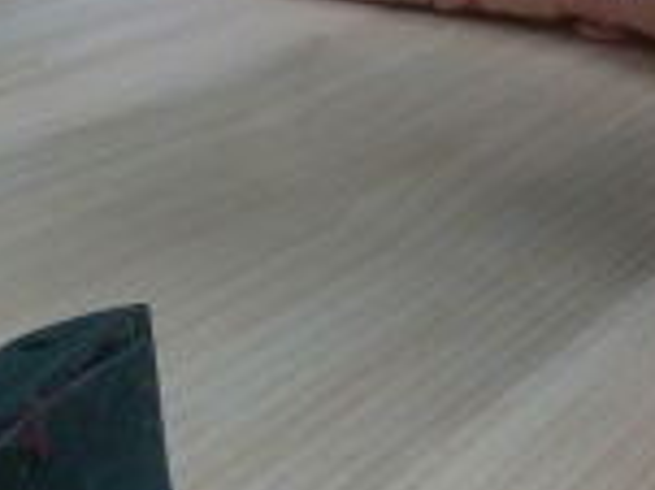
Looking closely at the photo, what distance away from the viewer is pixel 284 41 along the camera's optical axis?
0.343 m

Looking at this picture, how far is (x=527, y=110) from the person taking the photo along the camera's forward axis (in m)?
0.281

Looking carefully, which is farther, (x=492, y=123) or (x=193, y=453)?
(x=492, y=123)

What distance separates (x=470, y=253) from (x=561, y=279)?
24 millimetres

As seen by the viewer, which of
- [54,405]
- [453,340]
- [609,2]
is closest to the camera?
[54,405]

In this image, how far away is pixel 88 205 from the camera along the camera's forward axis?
0.263 m

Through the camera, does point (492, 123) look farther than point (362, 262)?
Yes

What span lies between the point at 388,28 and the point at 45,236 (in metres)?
0.150

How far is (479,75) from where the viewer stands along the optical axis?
30.5 cm

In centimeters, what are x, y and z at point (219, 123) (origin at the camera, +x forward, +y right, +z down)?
(29.4, -3.0, -3.5)

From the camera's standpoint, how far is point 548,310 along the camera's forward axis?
20.1 cm

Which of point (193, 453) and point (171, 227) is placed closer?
point (193, 453)

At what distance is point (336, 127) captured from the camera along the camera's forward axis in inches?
11.19

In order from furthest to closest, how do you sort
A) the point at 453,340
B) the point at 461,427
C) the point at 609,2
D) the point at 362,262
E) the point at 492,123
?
the point at 609,2
the point at 492,123
the point at 362,262
the point at 453,340
the point at 461,427

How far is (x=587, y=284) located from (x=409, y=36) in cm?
15.6

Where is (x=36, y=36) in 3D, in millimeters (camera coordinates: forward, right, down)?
(367, -100, -73)

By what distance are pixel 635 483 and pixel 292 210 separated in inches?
4.77

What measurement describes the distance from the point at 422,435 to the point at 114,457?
101mm

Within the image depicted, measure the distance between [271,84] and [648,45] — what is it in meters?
0.126

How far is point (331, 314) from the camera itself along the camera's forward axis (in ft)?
0.690

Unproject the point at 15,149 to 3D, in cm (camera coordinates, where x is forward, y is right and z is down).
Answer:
(29.4, -8.6, -2.6)

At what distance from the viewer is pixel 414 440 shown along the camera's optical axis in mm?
174

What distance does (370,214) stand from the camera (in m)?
0.243
